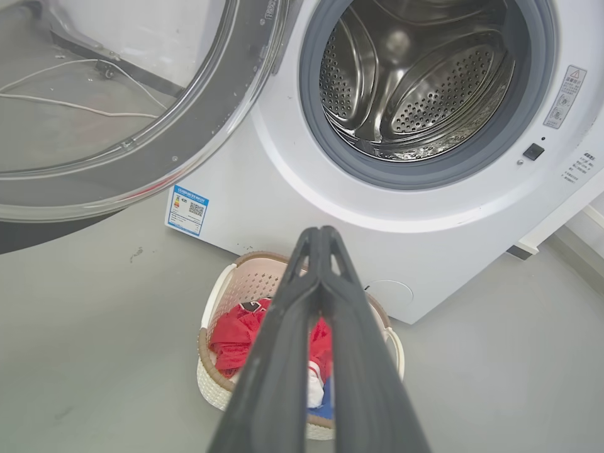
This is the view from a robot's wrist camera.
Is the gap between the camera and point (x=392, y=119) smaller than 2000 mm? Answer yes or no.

yes

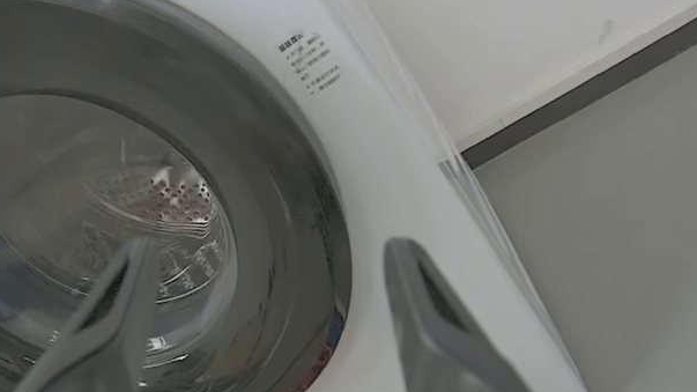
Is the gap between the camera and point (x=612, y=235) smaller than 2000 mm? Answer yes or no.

yes

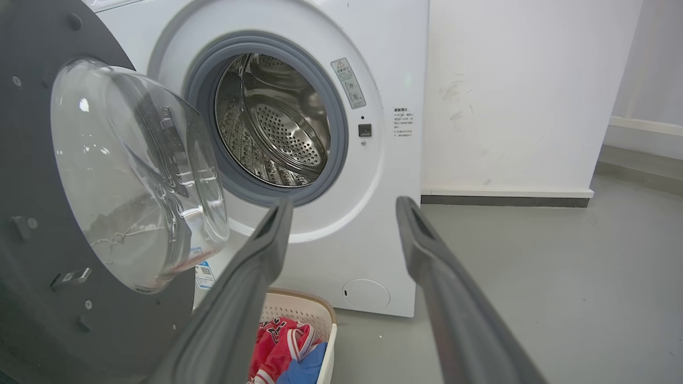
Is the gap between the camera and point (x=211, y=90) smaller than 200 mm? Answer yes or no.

no

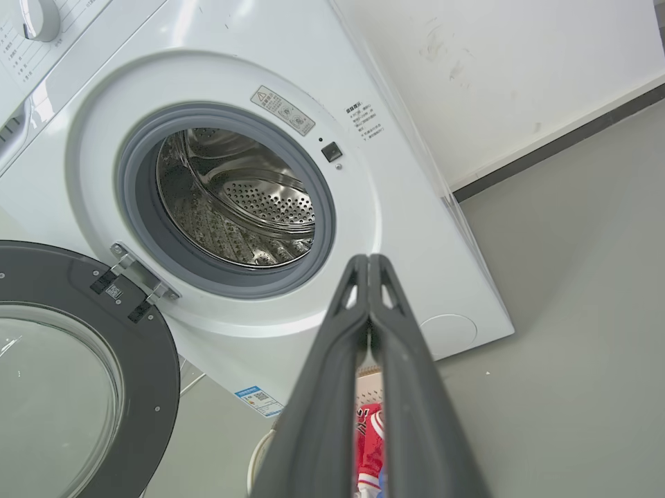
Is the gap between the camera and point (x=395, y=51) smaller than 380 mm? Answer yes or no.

no

